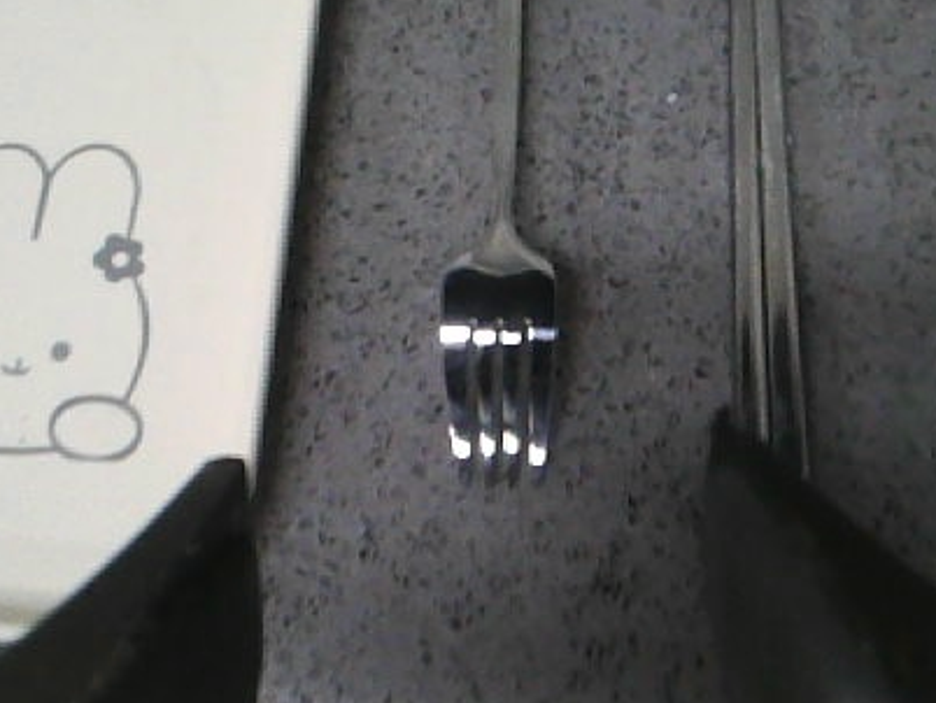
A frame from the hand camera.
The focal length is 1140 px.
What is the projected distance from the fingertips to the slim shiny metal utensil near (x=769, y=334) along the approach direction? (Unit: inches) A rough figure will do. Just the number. 5
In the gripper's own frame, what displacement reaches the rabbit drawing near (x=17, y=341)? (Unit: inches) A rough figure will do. left by 4, down by 2 and forward by 5
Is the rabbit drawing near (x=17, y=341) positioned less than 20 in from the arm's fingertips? Yes
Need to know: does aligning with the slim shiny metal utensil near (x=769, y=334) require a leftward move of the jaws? No
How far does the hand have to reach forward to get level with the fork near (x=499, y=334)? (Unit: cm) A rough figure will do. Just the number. 11
